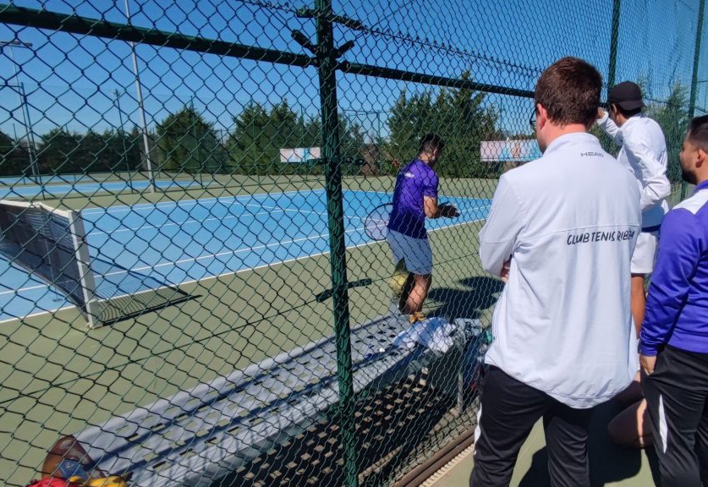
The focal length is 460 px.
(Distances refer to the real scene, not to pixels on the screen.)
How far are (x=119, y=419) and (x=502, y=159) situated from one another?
11.3ft

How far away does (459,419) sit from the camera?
3.35 m

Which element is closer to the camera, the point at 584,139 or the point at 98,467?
the point at 584,139

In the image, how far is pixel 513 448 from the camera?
1779 millimetres

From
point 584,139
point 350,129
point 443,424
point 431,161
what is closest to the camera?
point 584,139

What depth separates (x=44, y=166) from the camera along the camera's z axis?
262 centimetres

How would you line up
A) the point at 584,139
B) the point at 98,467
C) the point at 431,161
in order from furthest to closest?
the point at 431,161 > the point at 98,467 > the point at 584,139

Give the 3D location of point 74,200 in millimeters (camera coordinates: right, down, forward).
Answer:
(-11657, -1790, 19308)

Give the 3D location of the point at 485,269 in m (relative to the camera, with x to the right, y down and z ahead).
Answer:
(0.51, 0.10, 1.80)

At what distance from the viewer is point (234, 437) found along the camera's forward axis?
2.29m

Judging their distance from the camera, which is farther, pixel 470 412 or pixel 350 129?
pixel 470 412

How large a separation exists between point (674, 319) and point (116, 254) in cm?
1180

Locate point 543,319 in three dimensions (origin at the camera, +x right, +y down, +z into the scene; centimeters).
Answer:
(65, 26, 159)

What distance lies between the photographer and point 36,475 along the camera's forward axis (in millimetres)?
3097

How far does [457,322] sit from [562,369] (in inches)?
75.3

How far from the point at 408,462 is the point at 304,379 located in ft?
2.78

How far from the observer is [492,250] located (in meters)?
1.66

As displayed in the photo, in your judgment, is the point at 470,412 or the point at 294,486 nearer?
the point at 294,486

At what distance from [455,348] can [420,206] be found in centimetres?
153

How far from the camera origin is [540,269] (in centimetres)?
156

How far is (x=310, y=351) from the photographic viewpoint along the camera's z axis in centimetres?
306

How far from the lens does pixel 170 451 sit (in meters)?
2.20

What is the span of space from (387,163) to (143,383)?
303 cm
